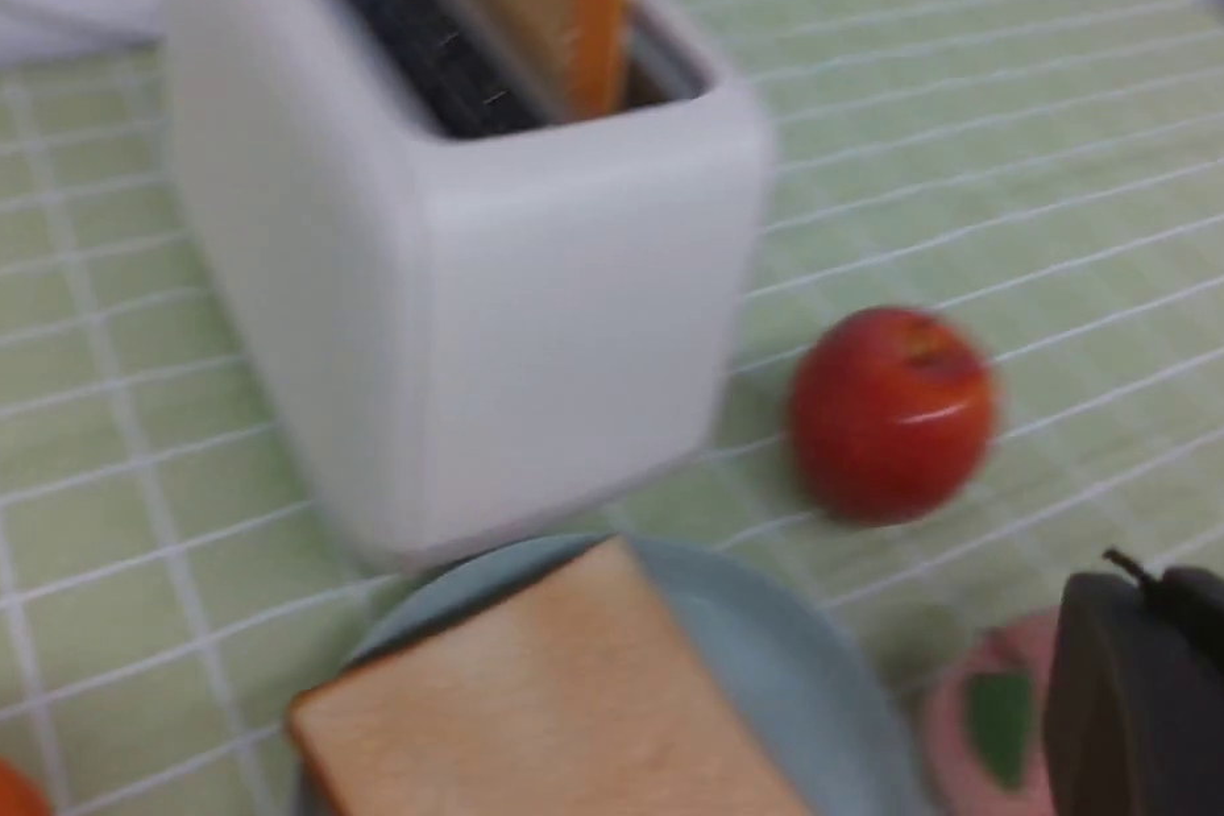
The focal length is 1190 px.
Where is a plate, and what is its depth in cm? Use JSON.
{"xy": [795, 675], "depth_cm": 41.1}
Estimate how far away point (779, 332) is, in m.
0.573
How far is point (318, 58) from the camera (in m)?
0.338
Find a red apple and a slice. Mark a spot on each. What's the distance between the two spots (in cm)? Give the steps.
Red apple: at (895, 389), depth ≈ 43.8 cm
Slice: at (548, 708), depth ≈ 34.4 cm
Gap across the image ≈ 14.8 cm
Depth gap = 43.8 − 34.4 = 9.4 cm
Straight-line distance = √(gap across the image² + depth gap²) = √(14.8² + 9.4²) = 17.5 cm
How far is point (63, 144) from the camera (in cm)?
55.5
